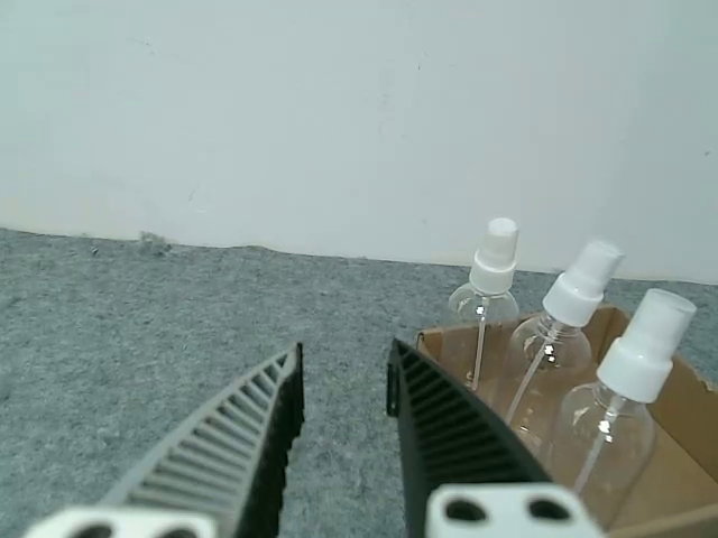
From the lens, the white wall at column 337, row 111 is about 550 millimeters away.
From the viewpoint of this photo, pixel column 635, row 126 is 535 millimeters away.
Relative to the camera, the box at column 673, row 448 sits at a depth of 405 millimeters.
